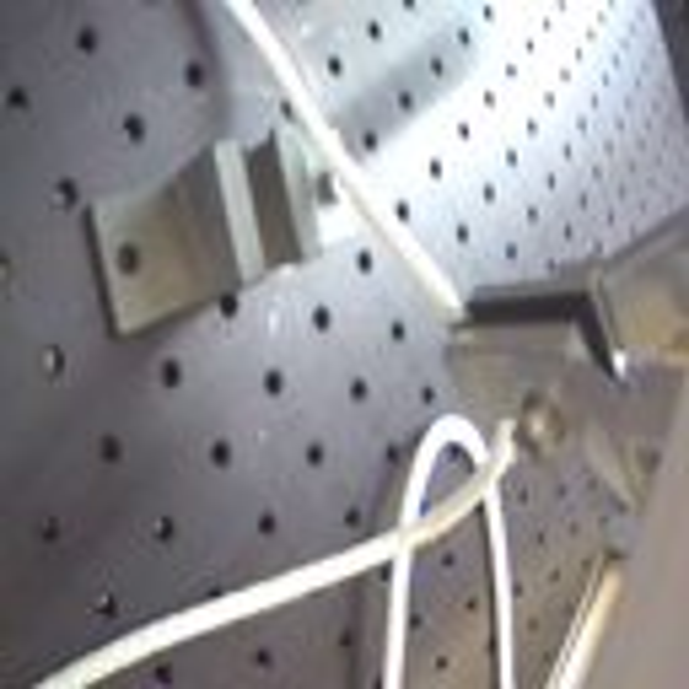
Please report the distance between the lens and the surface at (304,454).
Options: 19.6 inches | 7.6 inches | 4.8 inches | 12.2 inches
7.6 inches
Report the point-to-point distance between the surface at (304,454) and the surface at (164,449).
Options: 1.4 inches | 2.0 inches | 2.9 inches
2.0 inches
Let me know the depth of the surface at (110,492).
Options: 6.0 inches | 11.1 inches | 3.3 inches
6.0 inches
